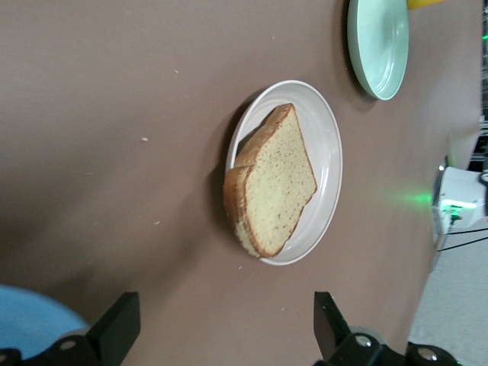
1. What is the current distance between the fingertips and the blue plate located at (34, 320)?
Looks like 115mm.
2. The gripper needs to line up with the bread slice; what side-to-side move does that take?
Looks like 32mm to the right.
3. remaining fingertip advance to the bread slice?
113mm or so.
